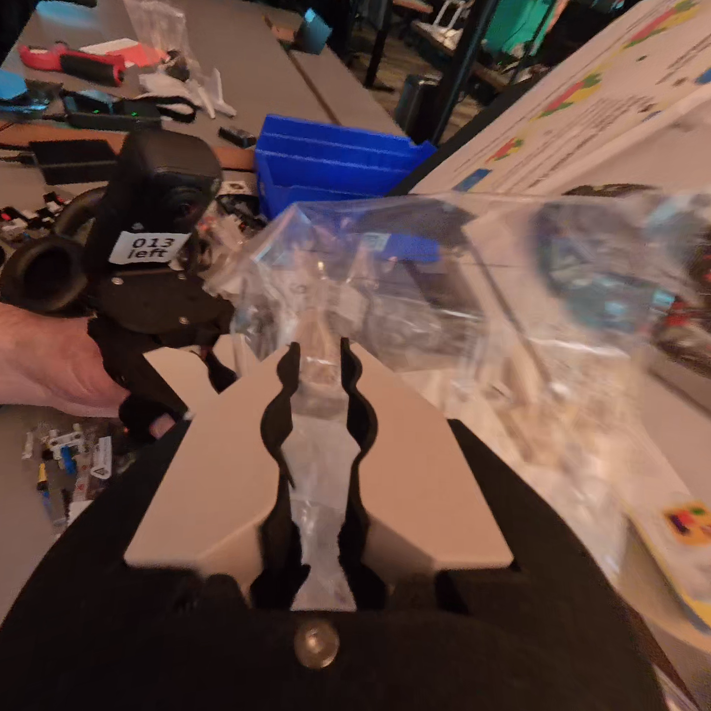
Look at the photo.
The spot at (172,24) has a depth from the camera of 745 mm.
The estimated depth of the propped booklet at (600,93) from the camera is 354 mm.
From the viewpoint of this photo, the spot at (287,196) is 471 mm away.
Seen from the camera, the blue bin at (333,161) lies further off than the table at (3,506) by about 415 mm.
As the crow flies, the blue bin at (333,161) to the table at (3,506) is 639 mm.
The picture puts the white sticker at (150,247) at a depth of 207 mm.
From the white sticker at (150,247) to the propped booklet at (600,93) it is 384 mm.
